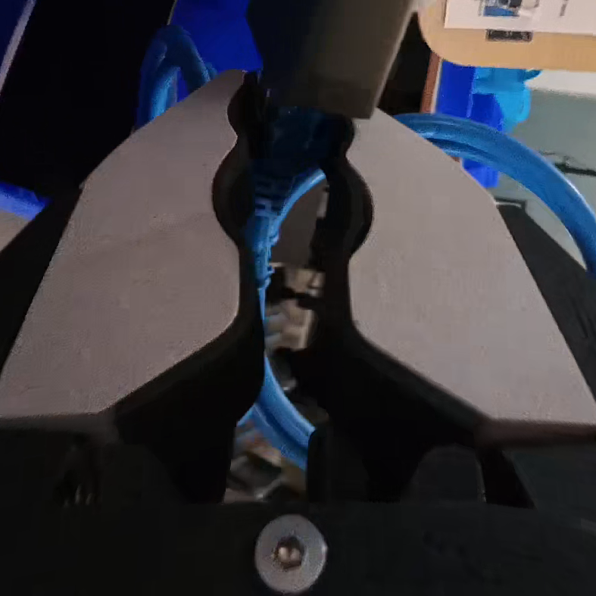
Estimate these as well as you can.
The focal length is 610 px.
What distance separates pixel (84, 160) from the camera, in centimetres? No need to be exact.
Approx. 25 cm.
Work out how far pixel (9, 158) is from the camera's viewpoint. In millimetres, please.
Approx. 262 mm.
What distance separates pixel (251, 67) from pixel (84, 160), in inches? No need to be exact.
Approx. 7 in.
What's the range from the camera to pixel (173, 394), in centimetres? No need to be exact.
Approx. 7 cm.
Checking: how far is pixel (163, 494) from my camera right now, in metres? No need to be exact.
Approx. 0.06 m.
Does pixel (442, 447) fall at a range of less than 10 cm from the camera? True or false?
True.
